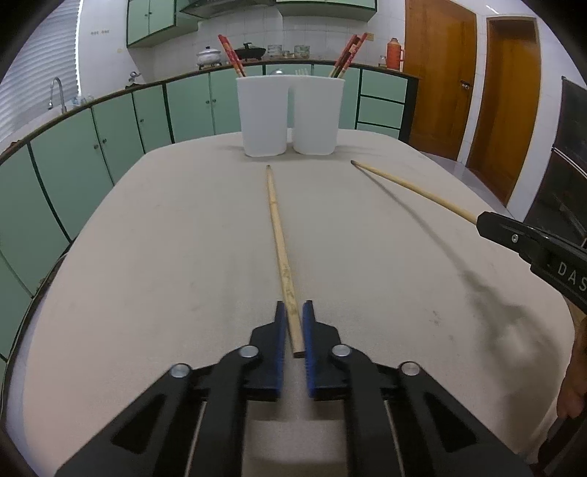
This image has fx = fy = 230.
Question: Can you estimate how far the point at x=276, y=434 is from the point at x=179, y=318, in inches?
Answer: 3.5 inches

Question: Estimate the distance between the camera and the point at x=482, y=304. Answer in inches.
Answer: 5.0 inches

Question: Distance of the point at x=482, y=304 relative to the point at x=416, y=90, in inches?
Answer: 73.1 inches

